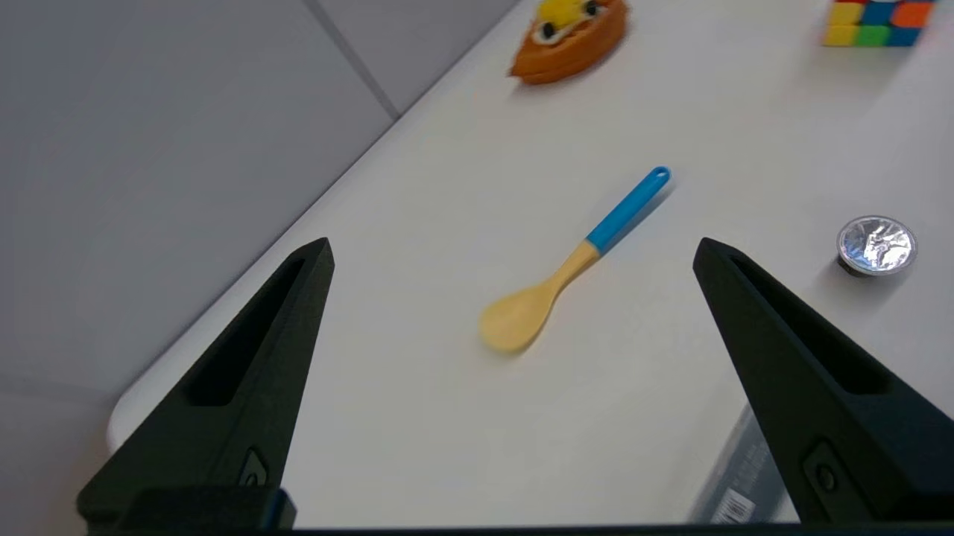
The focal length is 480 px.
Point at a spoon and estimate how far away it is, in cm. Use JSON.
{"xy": [569, 261], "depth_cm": 35.5}
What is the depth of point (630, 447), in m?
0.298
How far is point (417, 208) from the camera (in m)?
0.439
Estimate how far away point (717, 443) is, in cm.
28.3
